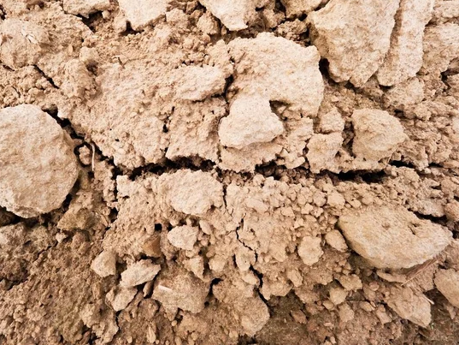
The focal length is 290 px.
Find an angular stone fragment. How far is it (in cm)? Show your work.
Pixel: (392, 236)
Edges: (338, 226), (446, 246)
Size in the image = √((446 − 338)² + (246 − 226)²) = 110 px
True size ≈ 7.5 cm
Depth = focal length × true size / size in the image = 290 × 7.5 / 110 = 19.8 cm
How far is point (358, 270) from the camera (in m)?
0.214
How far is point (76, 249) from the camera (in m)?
0.237
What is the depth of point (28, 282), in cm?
22.9
